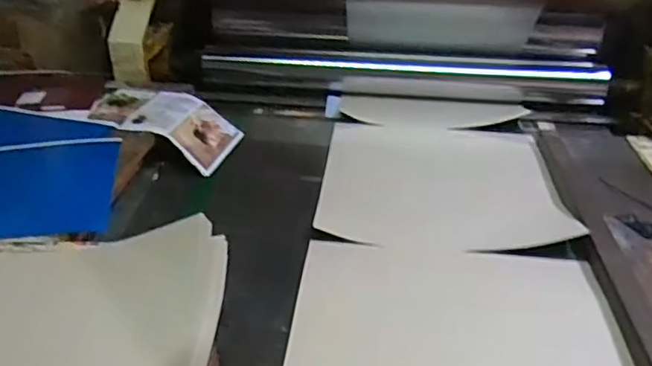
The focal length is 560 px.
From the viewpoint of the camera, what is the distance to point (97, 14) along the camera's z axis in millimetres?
1540

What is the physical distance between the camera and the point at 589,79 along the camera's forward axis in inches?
54.21

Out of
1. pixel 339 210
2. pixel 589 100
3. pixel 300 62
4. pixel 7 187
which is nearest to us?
pixel 339 210

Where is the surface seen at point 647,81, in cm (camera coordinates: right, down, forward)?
(78.2, -24.7, 136.6)

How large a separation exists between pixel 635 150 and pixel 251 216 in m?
0.870

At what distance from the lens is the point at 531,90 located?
55.83 inches

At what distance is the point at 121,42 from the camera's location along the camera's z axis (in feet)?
4.212

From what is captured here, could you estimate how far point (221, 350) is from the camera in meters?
0.734

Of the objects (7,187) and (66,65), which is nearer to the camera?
(7,187)

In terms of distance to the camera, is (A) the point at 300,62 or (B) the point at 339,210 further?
(A) the point at 300,62

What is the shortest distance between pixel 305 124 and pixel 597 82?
2.349 feet

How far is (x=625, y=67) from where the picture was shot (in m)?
1.482

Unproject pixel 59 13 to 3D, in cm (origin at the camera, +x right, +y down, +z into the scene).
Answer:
(-70.5, -44.9, 148.6)

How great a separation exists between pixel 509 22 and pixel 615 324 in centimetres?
81.5

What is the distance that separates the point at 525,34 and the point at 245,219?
0.836 m

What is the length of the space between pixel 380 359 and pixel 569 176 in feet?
1.810

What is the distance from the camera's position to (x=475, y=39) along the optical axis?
138.6cm

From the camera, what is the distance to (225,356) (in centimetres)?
72.7

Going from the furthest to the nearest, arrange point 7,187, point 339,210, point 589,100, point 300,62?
point 300,62 > point 589,100 > point 7,187 > point 339,210

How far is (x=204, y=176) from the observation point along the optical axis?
3.661ft

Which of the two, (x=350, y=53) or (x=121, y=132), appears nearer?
(x=121, y=132)

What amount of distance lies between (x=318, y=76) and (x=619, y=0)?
74.4 cm

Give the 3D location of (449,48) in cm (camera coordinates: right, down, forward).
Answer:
(31.4, -34.1, 142.7)
